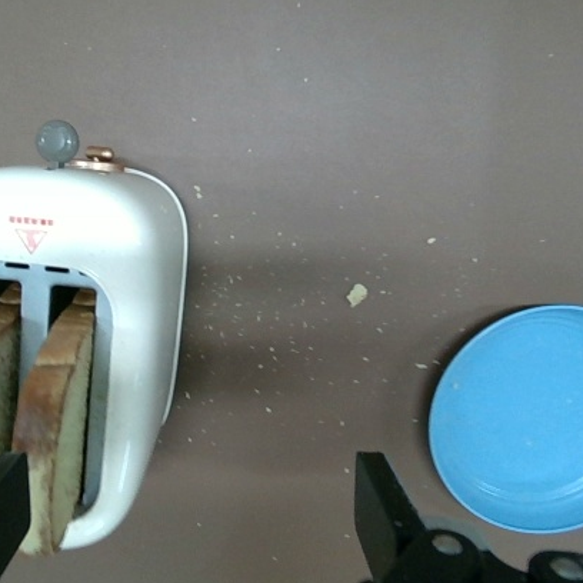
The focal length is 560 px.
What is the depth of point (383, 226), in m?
0.451
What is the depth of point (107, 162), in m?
0.396
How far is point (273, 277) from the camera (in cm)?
45.9
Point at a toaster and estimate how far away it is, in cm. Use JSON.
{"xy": [70, 226], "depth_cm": 29.1}
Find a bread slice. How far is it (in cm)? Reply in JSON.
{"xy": [50, 420], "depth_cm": 23.6}
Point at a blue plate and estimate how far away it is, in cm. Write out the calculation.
Location: (549, 433)
Endpoints: (550, 306), (550, 532)
Span in the image = 532 - 306 = 226 px
True span ≈ 19.6 cm
Distance = focal length · true span / span in the image = 560 · 19.6 / 226 = 48.6 cm
